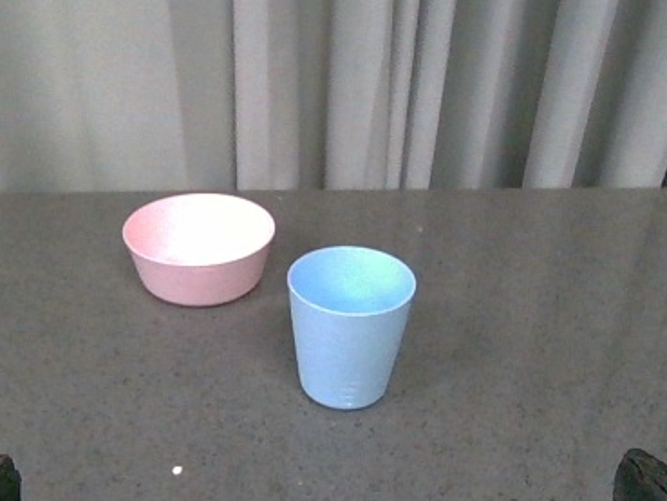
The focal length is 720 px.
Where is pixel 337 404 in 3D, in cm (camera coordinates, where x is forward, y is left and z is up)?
(45.2, -0.2, -9.7)

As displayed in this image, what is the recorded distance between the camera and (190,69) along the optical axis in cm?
67.5

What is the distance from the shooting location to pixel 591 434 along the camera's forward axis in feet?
1.479

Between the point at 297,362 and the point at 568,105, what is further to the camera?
the point at 568,105

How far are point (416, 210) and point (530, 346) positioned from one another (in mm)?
228

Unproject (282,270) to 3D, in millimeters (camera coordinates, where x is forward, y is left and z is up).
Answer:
(607, 43, -17)

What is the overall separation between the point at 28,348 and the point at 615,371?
0.410m

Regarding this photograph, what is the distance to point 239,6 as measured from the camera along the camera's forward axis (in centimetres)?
64.1

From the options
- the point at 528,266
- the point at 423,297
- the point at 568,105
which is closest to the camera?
the point at 423,297

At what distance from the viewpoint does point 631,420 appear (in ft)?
1.522

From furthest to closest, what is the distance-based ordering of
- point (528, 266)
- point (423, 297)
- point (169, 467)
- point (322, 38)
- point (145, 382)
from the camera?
point (322, 38) → point (528, 266) → point (423, 297) → point (145, 382) → point (169, 467)

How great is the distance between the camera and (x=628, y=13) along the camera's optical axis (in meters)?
0.708

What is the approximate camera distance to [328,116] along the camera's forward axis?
729 millimetres

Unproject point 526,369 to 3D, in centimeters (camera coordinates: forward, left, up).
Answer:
(50.5, -13.1, -8.3)

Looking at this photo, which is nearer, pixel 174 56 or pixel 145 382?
pixel 145 382

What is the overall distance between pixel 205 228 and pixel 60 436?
25.1cm

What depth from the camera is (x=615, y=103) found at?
0.766 meters

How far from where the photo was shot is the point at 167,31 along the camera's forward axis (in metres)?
0.652

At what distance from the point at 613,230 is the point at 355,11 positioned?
0.312 m

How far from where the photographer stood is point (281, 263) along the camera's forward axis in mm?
616

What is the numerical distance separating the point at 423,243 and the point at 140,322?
0.884 ft

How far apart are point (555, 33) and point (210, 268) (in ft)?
1.365

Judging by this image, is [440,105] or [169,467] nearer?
[169,467]
